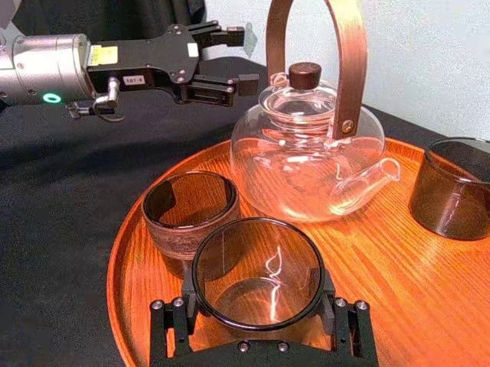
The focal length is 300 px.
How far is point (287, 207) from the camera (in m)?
0.26
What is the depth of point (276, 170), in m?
0.25
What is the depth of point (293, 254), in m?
0.19
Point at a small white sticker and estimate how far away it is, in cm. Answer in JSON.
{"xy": [133, 79], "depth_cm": 27.1}
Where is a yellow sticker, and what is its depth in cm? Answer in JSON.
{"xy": [101, 55], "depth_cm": 26.8}
